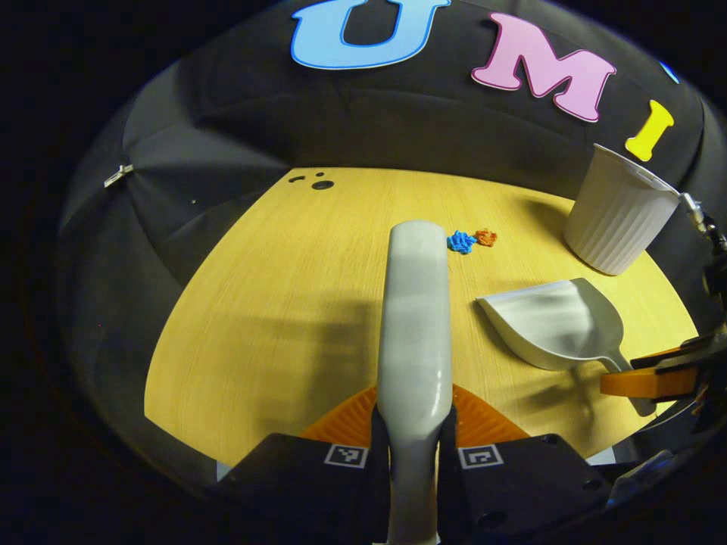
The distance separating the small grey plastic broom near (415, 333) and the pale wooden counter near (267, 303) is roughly 10.3 inches.
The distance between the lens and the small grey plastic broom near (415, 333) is 4.6 inches.
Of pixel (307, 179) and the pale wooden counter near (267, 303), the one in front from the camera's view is the pale wooden counter near (267, 303).
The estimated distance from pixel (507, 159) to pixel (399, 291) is 24.8 inches.
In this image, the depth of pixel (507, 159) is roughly 19.8 inches.
